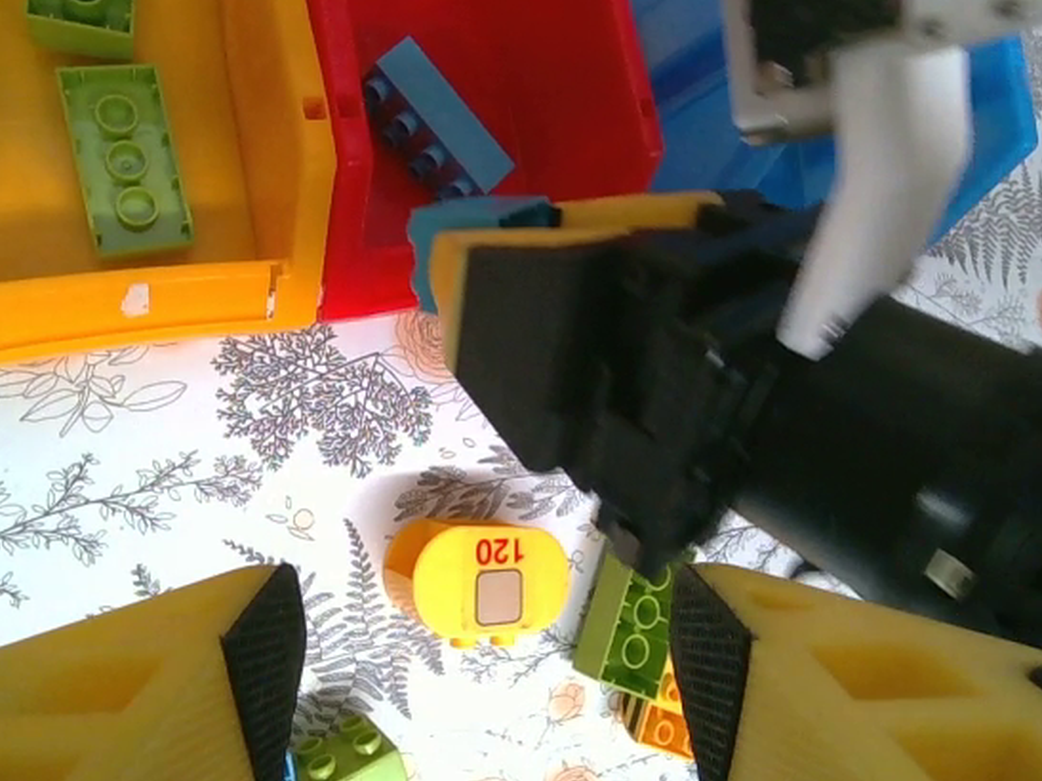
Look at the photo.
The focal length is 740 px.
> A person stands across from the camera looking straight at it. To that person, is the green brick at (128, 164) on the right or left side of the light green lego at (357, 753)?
right
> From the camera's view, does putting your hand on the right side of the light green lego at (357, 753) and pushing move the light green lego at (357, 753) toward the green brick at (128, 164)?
yes
